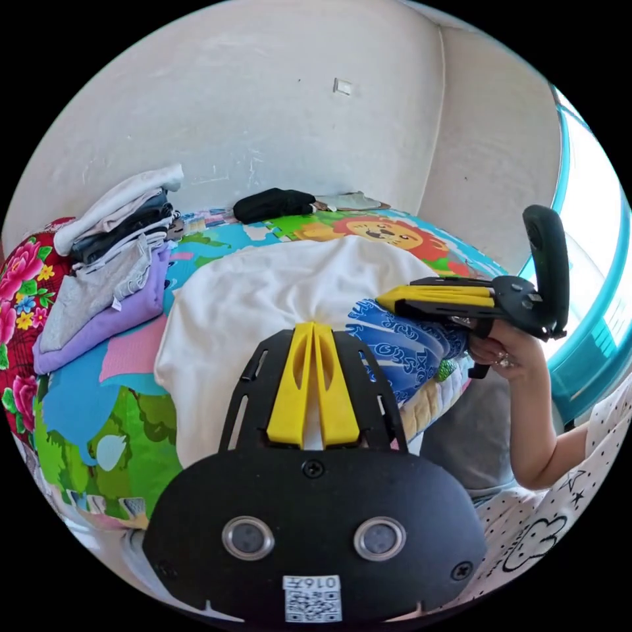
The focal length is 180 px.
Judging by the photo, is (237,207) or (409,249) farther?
(237,207)

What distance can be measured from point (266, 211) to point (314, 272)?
593 millimetres

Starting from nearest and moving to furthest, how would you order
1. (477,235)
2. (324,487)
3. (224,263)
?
(324,487) < (224,263) < (477,235)

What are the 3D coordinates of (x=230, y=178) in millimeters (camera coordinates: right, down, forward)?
(-520, -829, 803)

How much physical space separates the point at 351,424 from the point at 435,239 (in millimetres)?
916

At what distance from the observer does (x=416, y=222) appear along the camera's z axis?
868 millimetres

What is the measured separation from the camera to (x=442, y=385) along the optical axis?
0.280 m

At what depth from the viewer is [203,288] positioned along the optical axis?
267 millimetres

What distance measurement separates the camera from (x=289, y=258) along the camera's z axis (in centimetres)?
32.8

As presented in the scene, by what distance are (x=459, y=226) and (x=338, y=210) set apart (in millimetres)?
1573

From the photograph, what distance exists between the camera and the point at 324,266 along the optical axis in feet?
1.033

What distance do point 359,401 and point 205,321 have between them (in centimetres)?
23.3

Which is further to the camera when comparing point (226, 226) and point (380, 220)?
point (380, 220)

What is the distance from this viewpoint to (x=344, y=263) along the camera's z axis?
32.6cm

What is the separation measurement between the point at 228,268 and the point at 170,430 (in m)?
0.278

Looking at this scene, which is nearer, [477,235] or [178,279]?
[178,279]

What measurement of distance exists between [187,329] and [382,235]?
27.54 inches

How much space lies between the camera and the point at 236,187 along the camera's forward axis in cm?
86.1

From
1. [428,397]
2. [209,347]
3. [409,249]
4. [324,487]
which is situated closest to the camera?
[324,487]

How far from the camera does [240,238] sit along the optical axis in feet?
1.866

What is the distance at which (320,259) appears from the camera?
33.4 cm

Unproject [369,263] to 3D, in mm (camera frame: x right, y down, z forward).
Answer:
(92, -110, 330)

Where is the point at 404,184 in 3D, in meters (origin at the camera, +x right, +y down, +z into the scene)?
(0.842, -1.375, 1.435)
